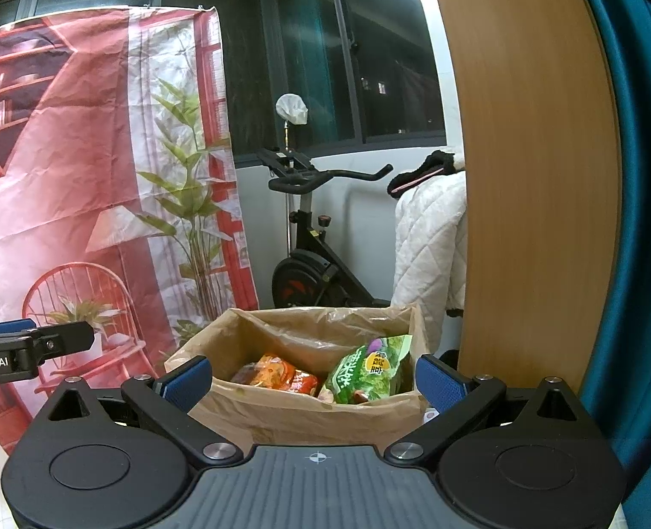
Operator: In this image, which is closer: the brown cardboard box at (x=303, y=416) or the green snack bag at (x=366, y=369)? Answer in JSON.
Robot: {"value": "brown cardboard box"}
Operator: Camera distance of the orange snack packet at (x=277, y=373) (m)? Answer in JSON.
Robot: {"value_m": 0.438}
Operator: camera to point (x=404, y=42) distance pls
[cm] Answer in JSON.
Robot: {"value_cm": 118.3}
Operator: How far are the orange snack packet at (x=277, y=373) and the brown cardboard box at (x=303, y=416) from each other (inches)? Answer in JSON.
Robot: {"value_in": 6.2}
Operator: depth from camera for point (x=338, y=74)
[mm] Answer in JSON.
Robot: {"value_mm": 1507}
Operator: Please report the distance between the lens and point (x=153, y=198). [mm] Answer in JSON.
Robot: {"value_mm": 938}
